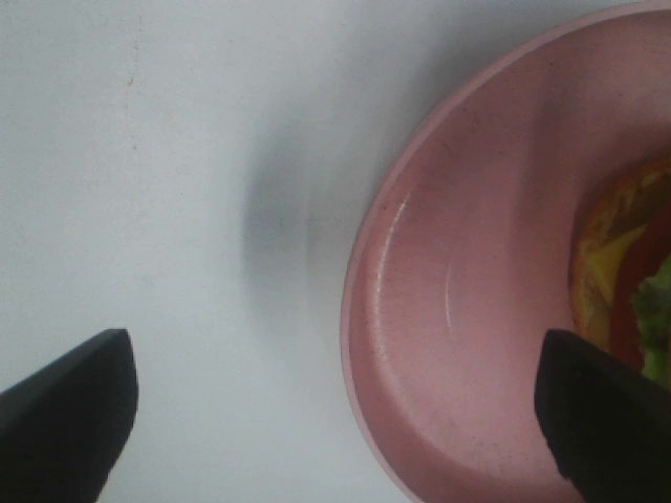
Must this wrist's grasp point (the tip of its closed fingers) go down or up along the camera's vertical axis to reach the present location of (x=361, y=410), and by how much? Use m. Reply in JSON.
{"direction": "down", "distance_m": 0.034}

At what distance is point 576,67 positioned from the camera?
0.183 meters

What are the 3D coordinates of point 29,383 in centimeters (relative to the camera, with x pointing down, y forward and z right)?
(2.6, 9.0, -5.2)

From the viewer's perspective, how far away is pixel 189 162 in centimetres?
18.6

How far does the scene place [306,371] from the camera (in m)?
0.208

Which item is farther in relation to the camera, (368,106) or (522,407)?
(522,407)

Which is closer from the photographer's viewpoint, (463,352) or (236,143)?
(236,143)

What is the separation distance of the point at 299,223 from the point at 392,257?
3.8 centimetres

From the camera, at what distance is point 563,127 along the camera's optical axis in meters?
0.192

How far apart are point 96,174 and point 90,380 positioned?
0.106 m

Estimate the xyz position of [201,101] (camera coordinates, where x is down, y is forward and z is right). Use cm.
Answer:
(-4.5, 18.2, -4.6)

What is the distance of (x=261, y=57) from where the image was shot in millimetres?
181

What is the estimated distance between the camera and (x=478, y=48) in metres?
0.186

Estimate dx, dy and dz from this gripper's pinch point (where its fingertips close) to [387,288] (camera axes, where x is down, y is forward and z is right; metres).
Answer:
(-0.009, 0.081, 0.020)

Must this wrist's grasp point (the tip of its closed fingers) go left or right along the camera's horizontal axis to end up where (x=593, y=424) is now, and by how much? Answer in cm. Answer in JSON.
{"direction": "right", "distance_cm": 4.8}

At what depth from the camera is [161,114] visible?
0.182 meters

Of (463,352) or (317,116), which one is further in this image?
(463,352)

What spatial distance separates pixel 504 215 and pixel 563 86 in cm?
5.0

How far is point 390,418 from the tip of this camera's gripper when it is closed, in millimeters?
98

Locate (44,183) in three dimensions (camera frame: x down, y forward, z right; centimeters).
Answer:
(-1.7, 18.4, -10.1)

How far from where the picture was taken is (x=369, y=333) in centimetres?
20.3

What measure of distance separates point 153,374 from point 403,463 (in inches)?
4.02

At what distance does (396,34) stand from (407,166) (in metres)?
0.046

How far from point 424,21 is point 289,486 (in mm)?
188

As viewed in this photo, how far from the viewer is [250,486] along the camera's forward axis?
0.711 ft
